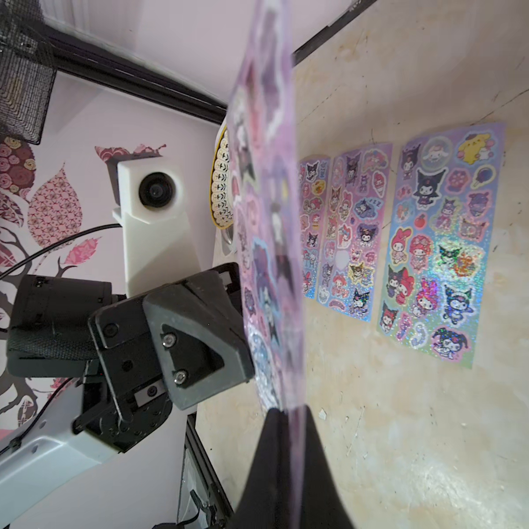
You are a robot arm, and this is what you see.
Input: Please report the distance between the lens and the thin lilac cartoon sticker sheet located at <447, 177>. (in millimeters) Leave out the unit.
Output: 243
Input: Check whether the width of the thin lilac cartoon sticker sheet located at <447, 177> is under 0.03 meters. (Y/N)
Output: N
